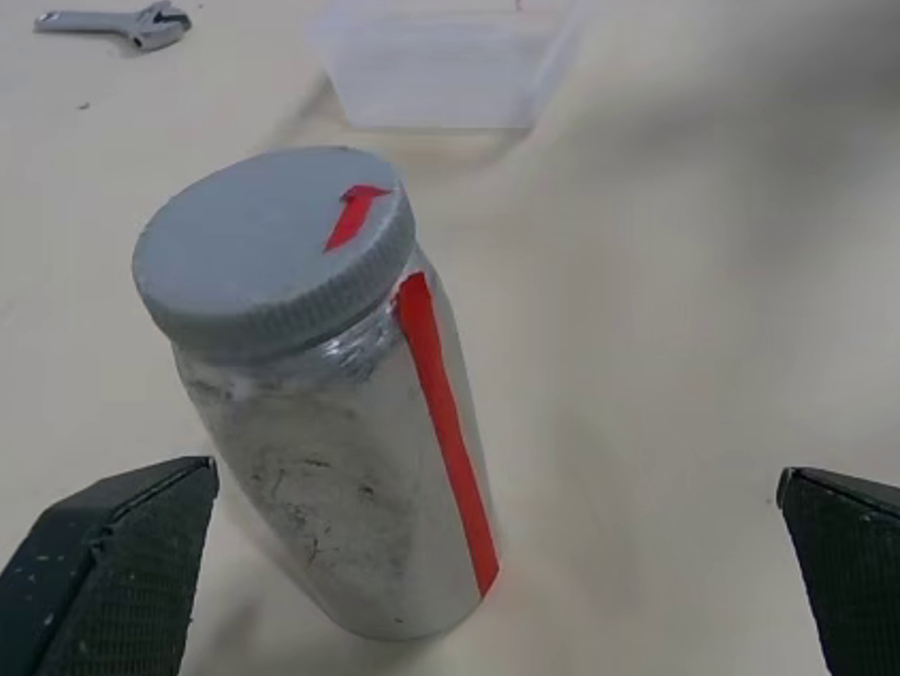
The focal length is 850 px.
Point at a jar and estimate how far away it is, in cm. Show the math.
Position in the image: (359, 478)
Edge pixels: (216, 446), (458, 351)
Span in pixels = √((458 − 216)² + (446 − 351)²) = 260 px
Actual span ≈ 4.6 cm
Depth = focal length × actual span / span in pixels = 850 × 4.6 / 260 = 15.0 cm
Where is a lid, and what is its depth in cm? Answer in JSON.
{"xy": [271, 250], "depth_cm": 13.0}
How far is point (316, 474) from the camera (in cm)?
14.7
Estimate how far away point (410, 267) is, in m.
0.135
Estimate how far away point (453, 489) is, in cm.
16.4
